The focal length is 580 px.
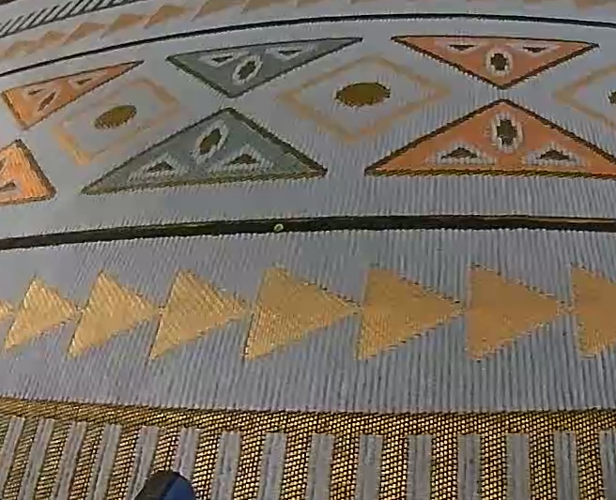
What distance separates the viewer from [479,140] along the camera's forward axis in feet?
0.583

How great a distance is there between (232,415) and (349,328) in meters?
0.035

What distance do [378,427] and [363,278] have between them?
4.1cm

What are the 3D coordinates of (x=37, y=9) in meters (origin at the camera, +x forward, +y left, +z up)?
(0.345, 0.191, 0.167)

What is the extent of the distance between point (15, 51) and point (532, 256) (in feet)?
1.017

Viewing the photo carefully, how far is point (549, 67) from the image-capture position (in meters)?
0.202

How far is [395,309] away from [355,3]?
17.5 cm

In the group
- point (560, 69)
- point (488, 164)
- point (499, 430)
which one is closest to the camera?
point (499, 430)

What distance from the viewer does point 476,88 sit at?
19.7cm

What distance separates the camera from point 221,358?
0.457 feet

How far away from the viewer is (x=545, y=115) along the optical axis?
0.597 ft

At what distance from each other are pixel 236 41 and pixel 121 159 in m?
0.081

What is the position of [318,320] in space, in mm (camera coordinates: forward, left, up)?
(142, -3, -17)

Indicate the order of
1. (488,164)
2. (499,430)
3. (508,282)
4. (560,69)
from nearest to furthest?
(499,430), (508,282), (488,164), (560,69)

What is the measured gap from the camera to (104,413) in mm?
134

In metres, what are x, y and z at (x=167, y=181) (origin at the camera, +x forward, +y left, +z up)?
(0.188, 0.047, 0.023)

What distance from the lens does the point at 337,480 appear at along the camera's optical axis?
4.49 inches

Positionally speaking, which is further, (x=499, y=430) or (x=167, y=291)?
(x=167, y=291)

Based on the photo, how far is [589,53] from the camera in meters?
0.207

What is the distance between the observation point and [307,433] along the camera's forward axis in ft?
0.401

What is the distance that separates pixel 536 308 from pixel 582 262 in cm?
2.1

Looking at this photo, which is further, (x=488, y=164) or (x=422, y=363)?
(x=488, y=164)

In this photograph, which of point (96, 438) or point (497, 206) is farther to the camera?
point (497, 206)
